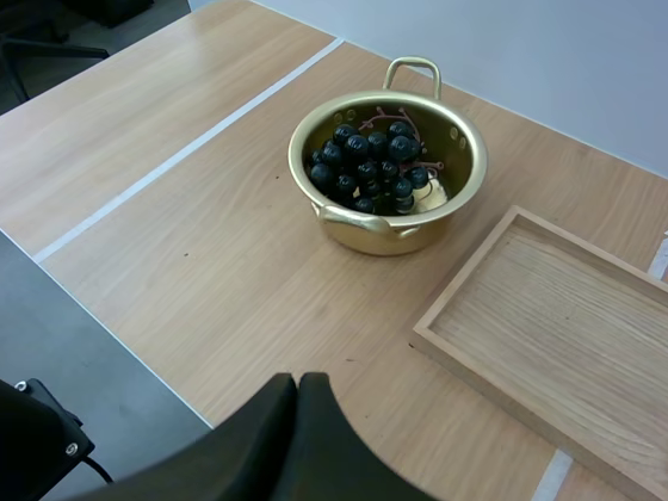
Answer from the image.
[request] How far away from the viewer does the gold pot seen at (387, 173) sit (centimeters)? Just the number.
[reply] 40.3
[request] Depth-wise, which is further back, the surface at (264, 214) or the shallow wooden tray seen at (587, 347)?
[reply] surface at (264, 214)
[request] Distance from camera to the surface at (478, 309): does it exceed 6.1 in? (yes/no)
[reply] yes
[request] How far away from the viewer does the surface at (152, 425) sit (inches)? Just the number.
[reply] 43.0
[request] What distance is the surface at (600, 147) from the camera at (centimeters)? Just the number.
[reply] 48.1
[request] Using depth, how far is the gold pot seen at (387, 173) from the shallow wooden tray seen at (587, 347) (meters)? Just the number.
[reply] 0.213
